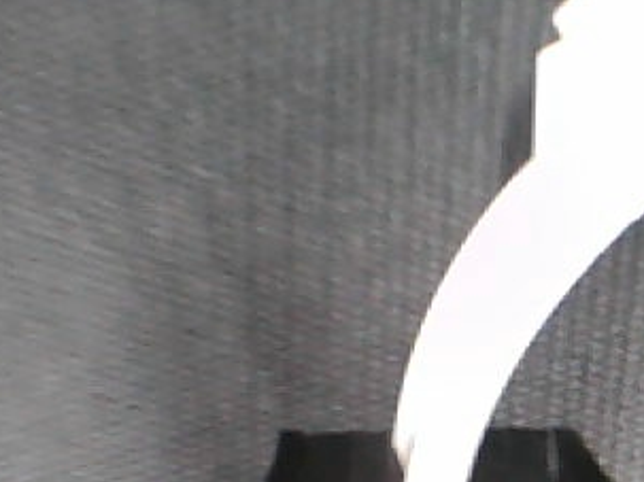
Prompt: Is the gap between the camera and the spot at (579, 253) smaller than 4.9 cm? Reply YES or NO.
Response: NO

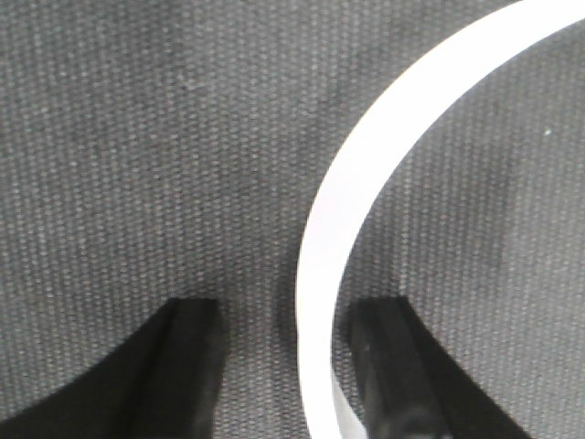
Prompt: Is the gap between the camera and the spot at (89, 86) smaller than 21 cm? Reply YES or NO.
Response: YES

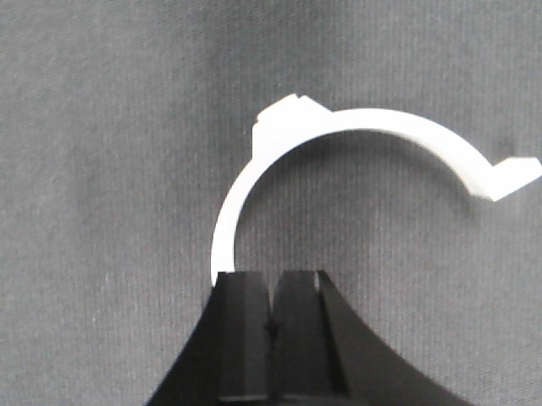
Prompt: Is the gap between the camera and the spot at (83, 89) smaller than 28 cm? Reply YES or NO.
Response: YES

